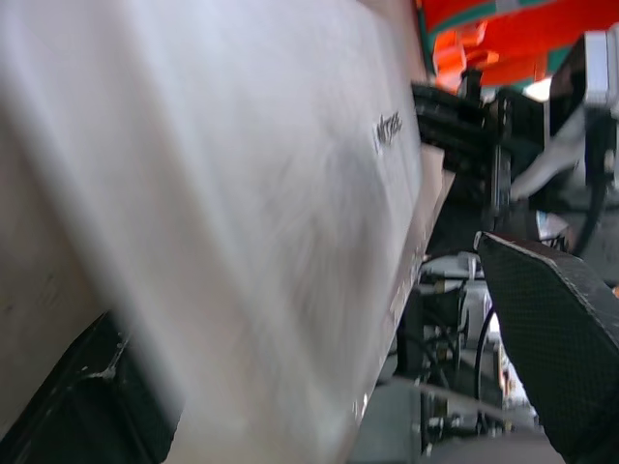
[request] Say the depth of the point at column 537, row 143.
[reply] 20.7 cm or so.
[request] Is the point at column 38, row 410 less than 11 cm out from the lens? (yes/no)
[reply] yes
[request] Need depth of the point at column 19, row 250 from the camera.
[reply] About 6.8 cm from the camera.
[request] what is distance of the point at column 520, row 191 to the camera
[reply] It's 21.9 cm away.
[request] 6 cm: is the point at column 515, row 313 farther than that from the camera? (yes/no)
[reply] yes
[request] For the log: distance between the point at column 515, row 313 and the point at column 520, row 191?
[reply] Roughly 16.5 cm in a straight line.
